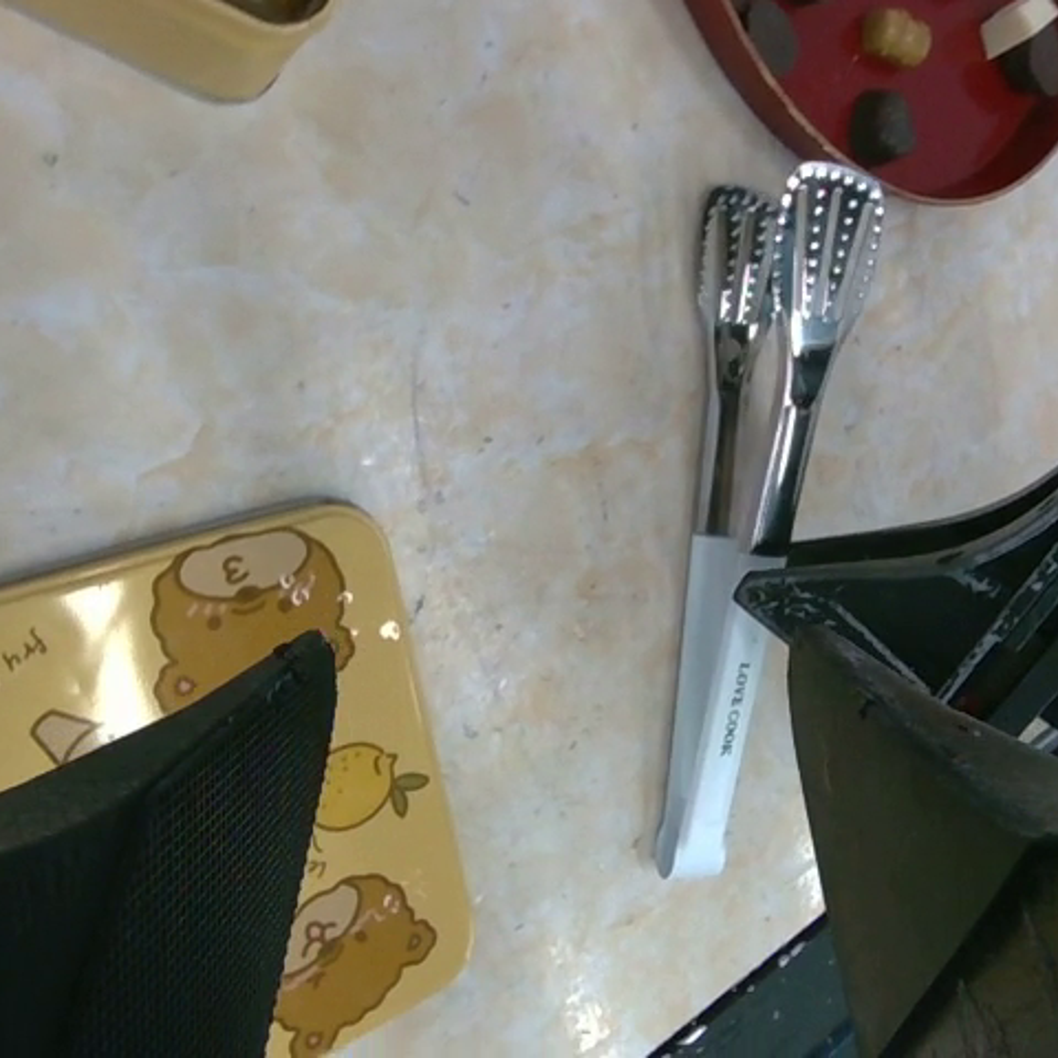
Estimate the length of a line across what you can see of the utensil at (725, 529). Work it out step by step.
True size ≈ 28.5 cm
Endpoints: (700, 874), (751, 190)
Apparent size = √((751 − 700)² + (874 − 190)²) = 686 px
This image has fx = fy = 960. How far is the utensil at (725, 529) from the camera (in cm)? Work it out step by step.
Depth = focal length × true size / apparent size = 960 × 28.5 / 686 = 39.9 cm
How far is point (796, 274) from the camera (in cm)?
36.9
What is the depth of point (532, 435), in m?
0.358
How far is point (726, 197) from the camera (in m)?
0.389
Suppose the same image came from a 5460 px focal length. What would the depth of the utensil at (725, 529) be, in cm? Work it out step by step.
Depth = focal length × true size / apparent size = 5460 × 28.5 / 686 = 226.8 cm
